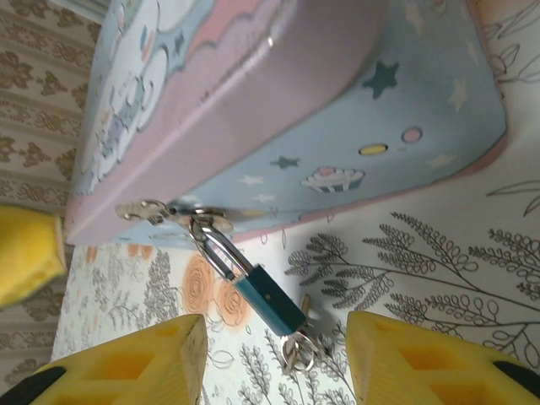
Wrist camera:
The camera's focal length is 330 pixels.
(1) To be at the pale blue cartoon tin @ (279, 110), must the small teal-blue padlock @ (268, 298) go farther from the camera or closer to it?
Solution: Closer
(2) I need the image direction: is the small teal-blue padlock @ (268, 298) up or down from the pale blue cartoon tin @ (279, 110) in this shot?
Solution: Down
